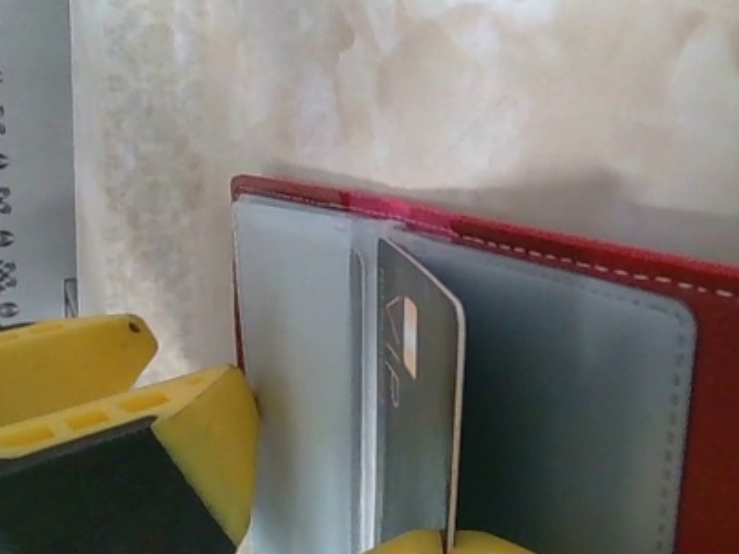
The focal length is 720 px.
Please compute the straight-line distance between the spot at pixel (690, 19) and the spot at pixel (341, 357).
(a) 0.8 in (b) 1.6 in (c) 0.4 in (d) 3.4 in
(d) 3.4 in
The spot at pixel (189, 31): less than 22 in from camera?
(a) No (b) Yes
(b) Yes
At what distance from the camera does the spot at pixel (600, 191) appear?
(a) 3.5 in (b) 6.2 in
(a) 3.5 in
